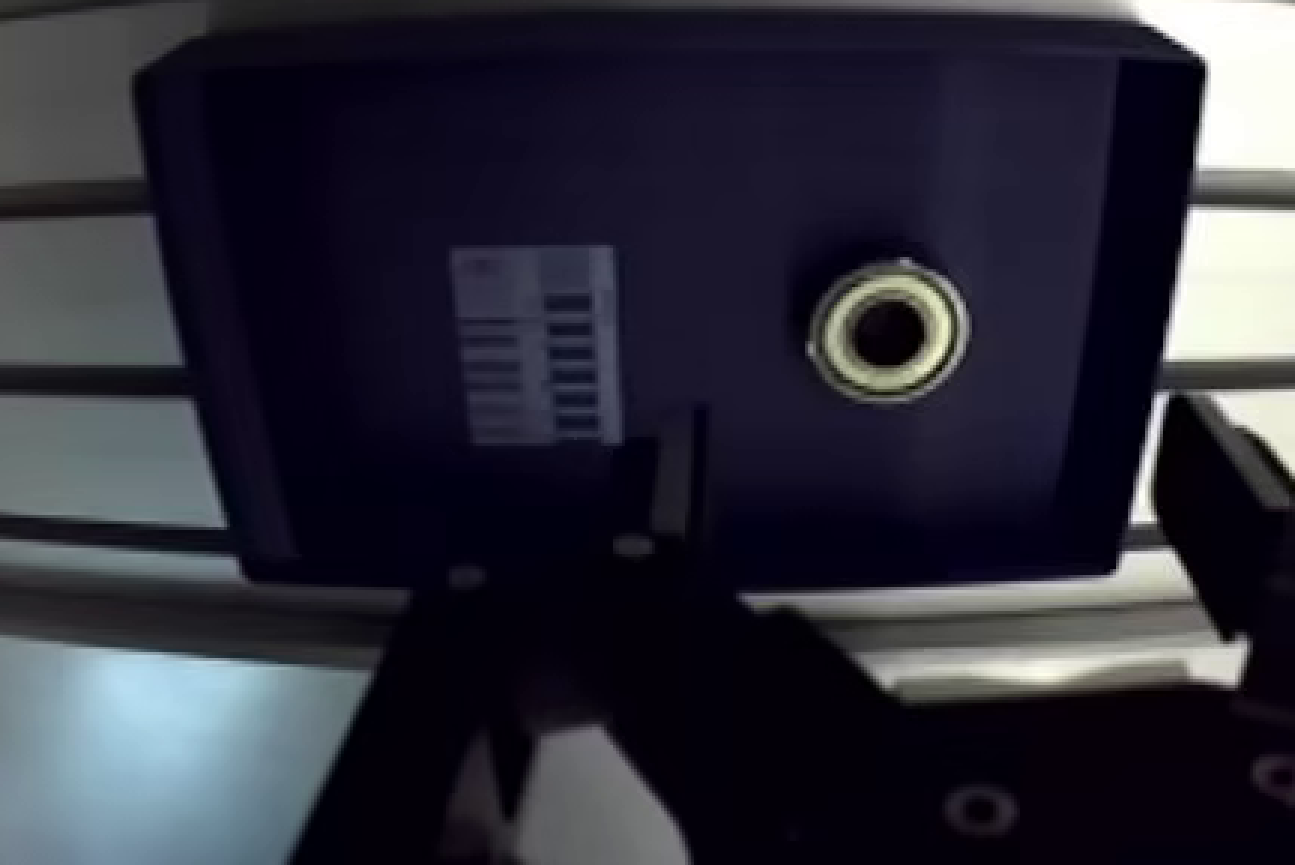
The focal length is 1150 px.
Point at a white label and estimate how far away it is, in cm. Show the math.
Location: (533, 291)
Edges: (458, 349), (616, 344)
Span in the image = sqrt((616 - 458)^2 + (349 - 344)^2) = 158 px
Actual span ≈ 3.6 cm
Distance = focal length * actual span / span in the image = 1150 * 3.6 / 158 = 26.2 cm
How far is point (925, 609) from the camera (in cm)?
30.1
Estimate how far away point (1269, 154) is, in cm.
24.5
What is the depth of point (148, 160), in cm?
20.5
